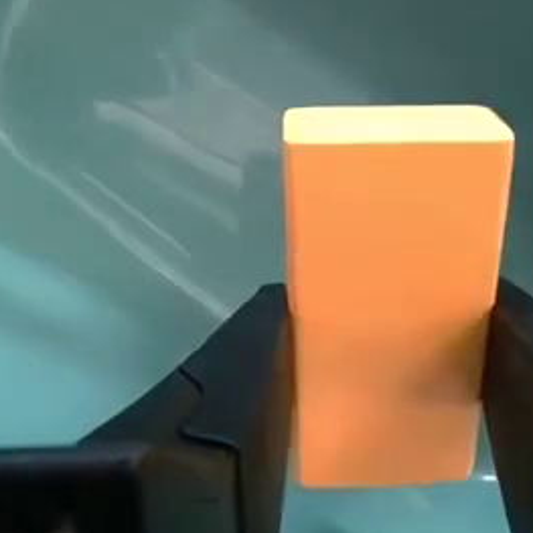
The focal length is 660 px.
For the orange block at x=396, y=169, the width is 1.2 inches.
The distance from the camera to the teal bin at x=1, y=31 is 6.5 inches.
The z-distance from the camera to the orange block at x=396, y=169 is 3.5 inches.
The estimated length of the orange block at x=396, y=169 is 2.4 inches.
